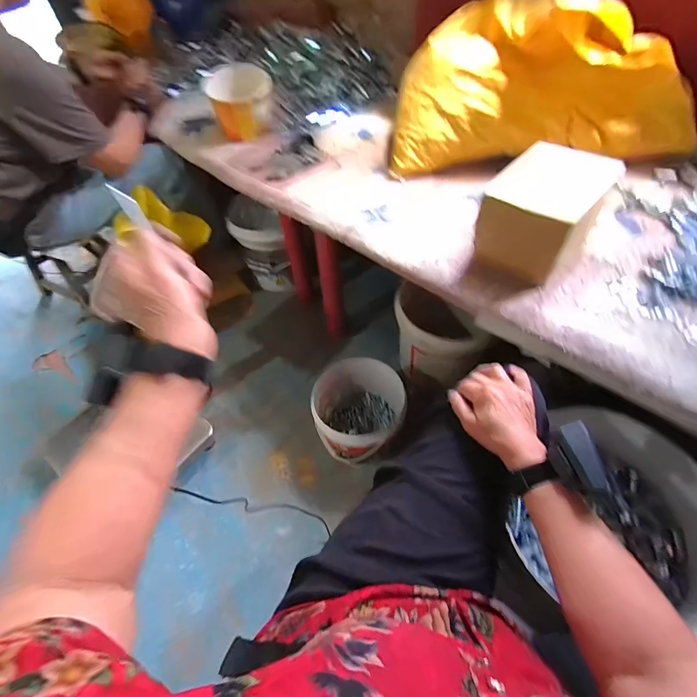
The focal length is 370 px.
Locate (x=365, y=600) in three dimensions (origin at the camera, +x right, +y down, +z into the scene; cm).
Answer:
(1.6, 23.6, 34.9)

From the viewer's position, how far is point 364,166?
837 mm

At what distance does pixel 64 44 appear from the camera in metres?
1.26

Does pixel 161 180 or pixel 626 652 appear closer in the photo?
pixel 626 652

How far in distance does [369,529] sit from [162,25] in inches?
69.00

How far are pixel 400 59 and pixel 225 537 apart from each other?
1.31 metres

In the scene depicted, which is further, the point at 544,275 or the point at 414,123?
the point at 414,123

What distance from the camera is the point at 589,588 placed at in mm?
324

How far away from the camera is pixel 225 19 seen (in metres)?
1.25

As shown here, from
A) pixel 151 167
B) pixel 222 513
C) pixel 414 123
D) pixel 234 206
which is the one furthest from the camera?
pixel 234 206

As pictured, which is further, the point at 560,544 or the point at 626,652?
the point at 560,544

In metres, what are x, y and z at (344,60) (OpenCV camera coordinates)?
(-0.011, -0.806, 1.042)

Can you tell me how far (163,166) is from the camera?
3.302 ft

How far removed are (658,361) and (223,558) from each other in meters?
0.89

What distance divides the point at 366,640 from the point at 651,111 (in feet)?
3.03

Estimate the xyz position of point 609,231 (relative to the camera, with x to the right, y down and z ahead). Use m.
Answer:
(0.437, -0.196, 0.623)

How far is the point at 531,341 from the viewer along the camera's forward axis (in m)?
0.54

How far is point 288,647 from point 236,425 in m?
0.73

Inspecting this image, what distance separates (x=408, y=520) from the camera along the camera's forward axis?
410mm

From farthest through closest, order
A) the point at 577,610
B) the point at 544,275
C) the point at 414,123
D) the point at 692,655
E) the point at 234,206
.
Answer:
the point at 234,206 → the point at 414,123 → the point at 544,275 → the point at 577,610 → the point at 692,655

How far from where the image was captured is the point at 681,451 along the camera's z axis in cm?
53.8

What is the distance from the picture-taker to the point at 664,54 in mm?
605

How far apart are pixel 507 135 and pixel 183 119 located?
815 millimetres
